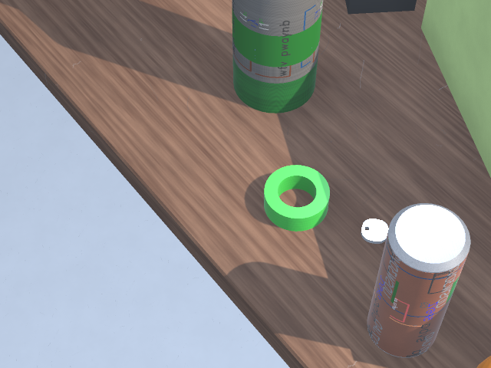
Taking the can near (416, 278) as the reference, the spot at (474, 91) is farther away by 0.197 metres.
Taking the spot at (455, 49) as the reference, the spot at (164, 249) is farther away by 0.861 metres.
Taking the spot at (443, 262) as the reference, the spot at (463, 32) is farther away by 0.208 metres.
The can near (416, 278) and the spot at (164, 249) are 1.115 metres apart.
The spot at (229, 242) has a depth from the camera of 0.738 metres.
